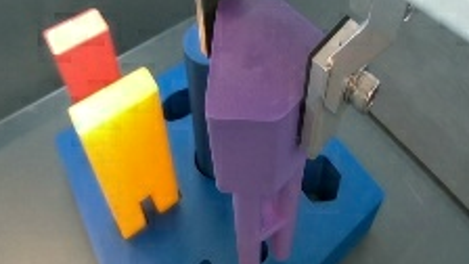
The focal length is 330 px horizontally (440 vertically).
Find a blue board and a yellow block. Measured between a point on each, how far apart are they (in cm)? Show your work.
Blue board: at (185, 256), depth ≈ 26.5 cm
Yellow block: at (122, 133), depth ≈ 21.3 cm
Offset in the image plane ≈ 8.0 cm
Depth offset = 26.5 - 21.3 = 5.2 cm
Straight-line distance = √(offset in the image plane² + depth offset²) = √(8.0² + 5.2²) = 9.5 cm
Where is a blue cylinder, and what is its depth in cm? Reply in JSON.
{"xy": [197, 63], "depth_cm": 22.8}
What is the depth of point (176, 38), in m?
0.479
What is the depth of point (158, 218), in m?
0.281
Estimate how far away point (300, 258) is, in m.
0.266
